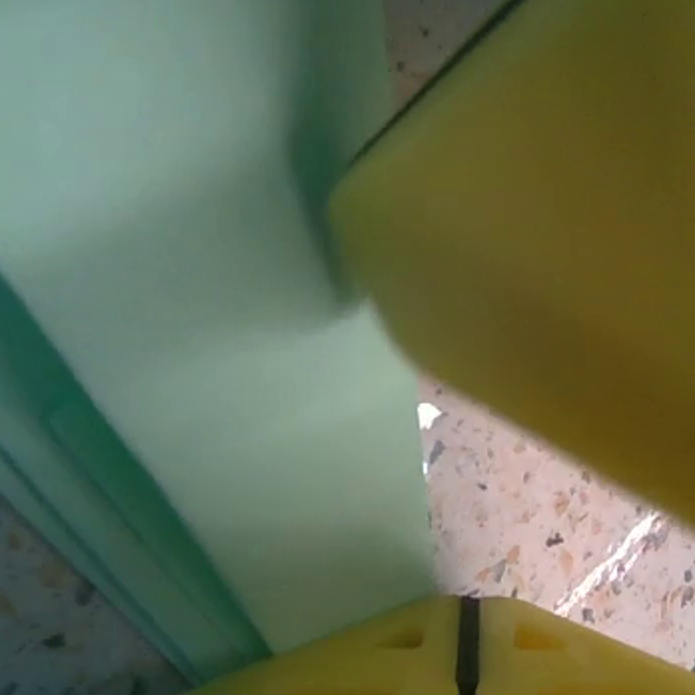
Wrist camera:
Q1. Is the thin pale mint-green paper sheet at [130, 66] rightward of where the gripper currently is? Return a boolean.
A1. false

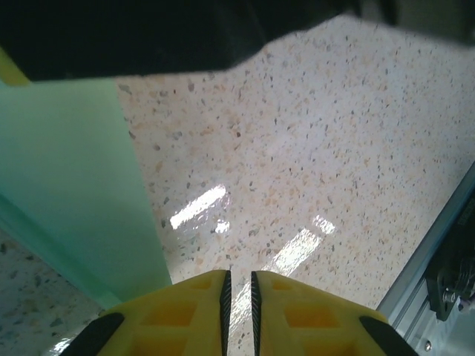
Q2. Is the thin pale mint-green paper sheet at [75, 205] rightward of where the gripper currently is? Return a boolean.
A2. false

